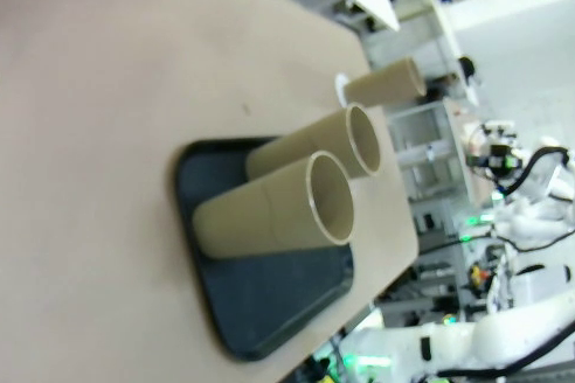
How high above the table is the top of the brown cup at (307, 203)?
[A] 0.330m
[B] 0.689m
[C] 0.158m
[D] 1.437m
C
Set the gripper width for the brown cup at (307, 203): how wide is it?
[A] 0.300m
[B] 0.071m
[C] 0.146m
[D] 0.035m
B
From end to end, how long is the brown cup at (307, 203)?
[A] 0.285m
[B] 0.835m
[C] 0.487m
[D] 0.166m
D
